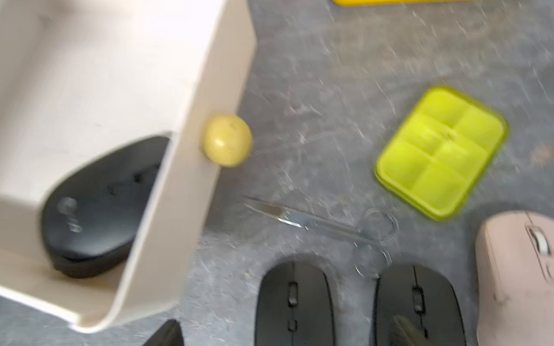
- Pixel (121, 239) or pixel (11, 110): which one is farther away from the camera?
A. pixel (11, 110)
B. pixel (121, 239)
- A
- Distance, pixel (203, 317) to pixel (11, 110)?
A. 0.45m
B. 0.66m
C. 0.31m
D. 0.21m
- D
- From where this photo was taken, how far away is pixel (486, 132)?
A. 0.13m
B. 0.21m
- B
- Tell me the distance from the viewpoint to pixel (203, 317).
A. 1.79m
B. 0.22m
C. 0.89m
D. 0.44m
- B
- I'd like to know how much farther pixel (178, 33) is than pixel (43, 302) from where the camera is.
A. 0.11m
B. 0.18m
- A
